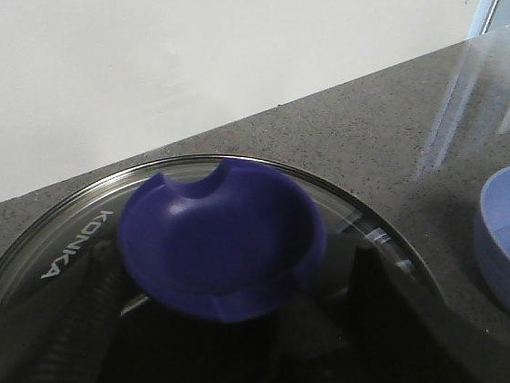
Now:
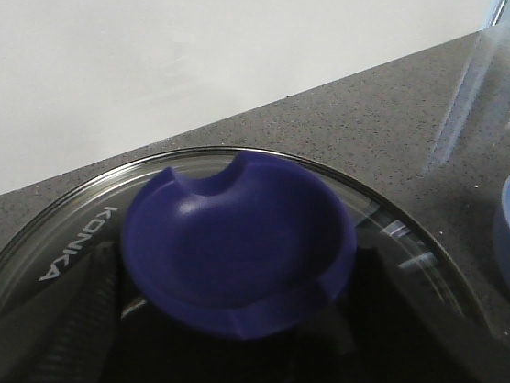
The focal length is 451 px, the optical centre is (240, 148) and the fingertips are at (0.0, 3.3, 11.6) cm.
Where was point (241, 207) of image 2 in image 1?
[226, 208]
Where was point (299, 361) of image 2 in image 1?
[283, 345]
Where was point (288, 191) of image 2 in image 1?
[268, 194]
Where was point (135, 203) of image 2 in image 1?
[128, 206]
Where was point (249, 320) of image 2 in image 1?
[230, 305]
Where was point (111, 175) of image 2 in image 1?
[107, 182]
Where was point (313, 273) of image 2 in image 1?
[286, 265]
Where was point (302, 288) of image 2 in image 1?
[277, 279]
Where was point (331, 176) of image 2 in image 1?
[312, 182]
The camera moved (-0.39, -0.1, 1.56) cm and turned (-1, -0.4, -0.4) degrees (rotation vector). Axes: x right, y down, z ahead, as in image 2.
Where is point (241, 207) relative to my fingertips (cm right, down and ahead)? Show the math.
Same point in image 1: (226, 208)
Lens distortion: small
With the camera's turn undone = (226, 208) rotated by (1, 0.4, 0.4) degrees = (229, 200)
Shift in x = 229 - 241 = -12 px
Pixels from centre = 229 - 240 = -11 px
Depth = (focal length * move right - pixels from centre * move ahead) / shift = (451 * (-0.39) - (-11) * 1.56) / (-12) = (-175.89 - (-17.16)) / (-12) = -158.73 / (-12) = 13.2 cm
Right of the camera = (x - centre x) * depth / focal length = (241 - 240) * 13.2 / 451 = 0.0 cm
Down from the camera = (y - centre y) * depth / focal length = (207 - 148) * 13.2 / 451 = 1.7 cm
From the fingertips = (right, down, depth) - fingertips = (0.0, 1.7, 13.2) - (0.0, 3.3, 11.6) = (0.0, -1.6, 1.6) cm
If I closed now, would that point be between the fingertips? no
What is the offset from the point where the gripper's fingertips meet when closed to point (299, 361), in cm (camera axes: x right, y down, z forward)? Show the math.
Same point in image 1: (283, 345)
Lens distortion: small
With the camera's turn undone = (283, 345) rotated by (1, 0.4, 0.4) degrees = (285, 336)
Shift in y = 336 - 361 = -25 px
Pixels from centre = 336 - 148 = 188 px
Depth = (focal length * move down - pixels from centre * move ahead) / shift = (451 * (-0.1) - 188 * 1.56) / (-25) = (-45.1 - 293.28) / (-25) = -338.38 / (-25) = 13.5 cm
Right of the camera = (x - centre x) * depth / focal length = (299 - 240) * 13.5 / 451 = 1.8 cm
Down from the camera = (y - centre y) * depth / focal length = (361 - 148) * 13.5 / 451 = 6.4 cm
From the fingertips = (right, down, depth) - fingertips = (1.8, 6.4, 13.5) - (0.0, 3.3, 11.6) = (1.8, 3.1, 1.9) cm
If I closed now, would that point be between the fingertips? no
